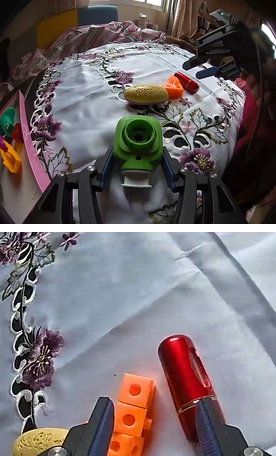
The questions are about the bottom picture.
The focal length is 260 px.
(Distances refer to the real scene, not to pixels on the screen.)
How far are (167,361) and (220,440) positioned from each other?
0.285 feet

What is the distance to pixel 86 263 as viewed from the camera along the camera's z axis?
26.3 centimetres

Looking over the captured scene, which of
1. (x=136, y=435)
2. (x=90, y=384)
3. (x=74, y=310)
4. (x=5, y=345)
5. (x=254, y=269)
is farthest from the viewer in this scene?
(x=5, y=345)

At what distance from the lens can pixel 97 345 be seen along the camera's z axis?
22.1 cm

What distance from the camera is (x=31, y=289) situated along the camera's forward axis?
0.951 ft

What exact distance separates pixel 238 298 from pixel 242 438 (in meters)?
0.12

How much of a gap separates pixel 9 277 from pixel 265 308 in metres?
0.31

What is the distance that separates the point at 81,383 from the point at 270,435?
152 mm

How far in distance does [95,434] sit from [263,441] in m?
0.11

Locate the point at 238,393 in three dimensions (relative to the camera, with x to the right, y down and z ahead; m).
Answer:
(0.066, 0.033, 0.159)

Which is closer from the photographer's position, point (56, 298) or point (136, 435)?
point (136, 435)

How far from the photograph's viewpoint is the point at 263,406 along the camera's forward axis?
0.490ft

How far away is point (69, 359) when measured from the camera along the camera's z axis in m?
0.23

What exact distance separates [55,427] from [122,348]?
9.3 cm

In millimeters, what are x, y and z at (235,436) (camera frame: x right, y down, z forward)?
(36, 35, 87)

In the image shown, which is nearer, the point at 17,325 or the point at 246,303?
the point at 246,303

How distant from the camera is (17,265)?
1.051 ft

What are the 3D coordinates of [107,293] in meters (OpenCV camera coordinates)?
(-0.029, -0.046, 0.236)

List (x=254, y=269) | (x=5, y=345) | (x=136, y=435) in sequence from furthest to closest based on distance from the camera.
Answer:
(x=5, y=345), (x=254, y=269), (x=136, y=435)

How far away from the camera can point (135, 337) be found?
208mm

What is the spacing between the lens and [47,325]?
25.7 centimetres

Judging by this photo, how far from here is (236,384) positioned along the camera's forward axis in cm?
16.2

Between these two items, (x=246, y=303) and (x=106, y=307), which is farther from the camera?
(x=106, y=307)
